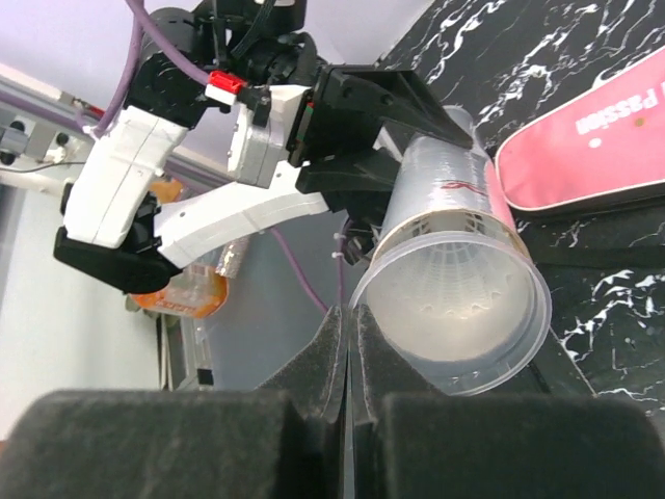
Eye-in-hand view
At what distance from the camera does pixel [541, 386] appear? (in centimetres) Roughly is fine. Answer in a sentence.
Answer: From the viewpoint of this photo, pixel [541, 386] is 40 cm away.
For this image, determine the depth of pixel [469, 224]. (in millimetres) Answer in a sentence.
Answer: The camera is separated from pixel [469, 224] by 171 mm.
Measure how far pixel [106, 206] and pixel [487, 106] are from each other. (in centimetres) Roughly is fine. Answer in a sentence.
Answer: The straight-line distance between pixel [106, 206] and pixel [487, 106] is 43 cm.
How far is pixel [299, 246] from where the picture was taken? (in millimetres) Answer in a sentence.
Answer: From the viewpoint of this photo, pixel [299, 246] is 728 mm away.
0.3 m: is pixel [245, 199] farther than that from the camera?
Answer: yep
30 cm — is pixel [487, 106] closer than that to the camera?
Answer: nope
